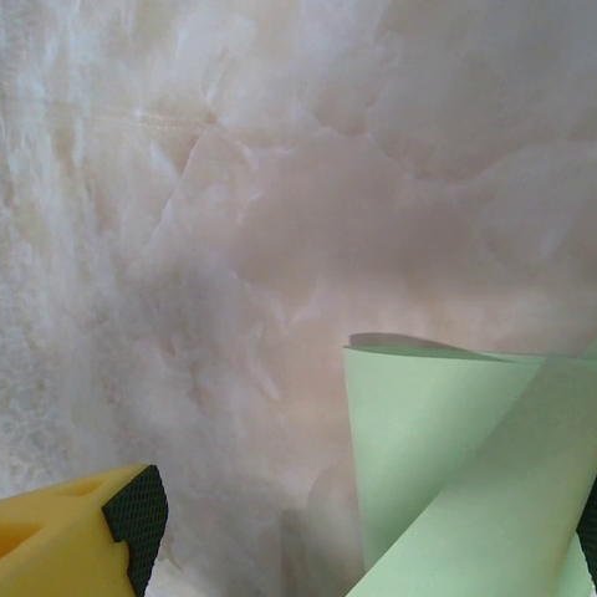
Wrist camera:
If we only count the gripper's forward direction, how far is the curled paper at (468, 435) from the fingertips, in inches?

0.7in

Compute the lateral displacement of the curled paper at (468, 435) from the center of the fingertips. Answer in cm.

right 2.2cm

